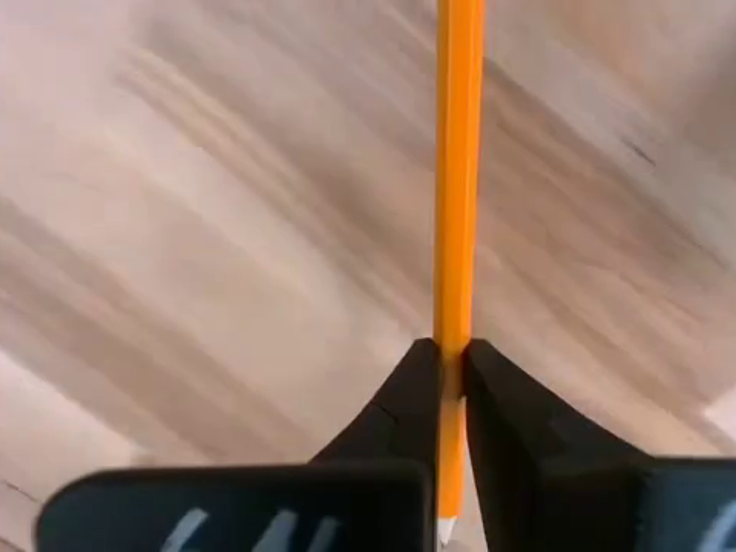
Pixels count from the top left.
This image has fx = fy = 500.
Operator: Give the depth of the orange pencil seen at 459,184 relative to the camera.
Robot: 8.7 cm
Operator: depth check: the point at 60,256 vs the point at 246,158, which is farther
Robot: the point at 60,256
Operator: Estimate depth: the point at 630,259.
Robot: 11.1 cm
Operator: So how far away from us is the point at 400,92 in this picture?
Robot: 11.2 cm
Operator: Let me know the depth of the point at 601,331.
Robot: 11.9 cm
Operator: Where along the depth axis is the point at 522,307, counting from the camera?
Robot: 12.2 cm
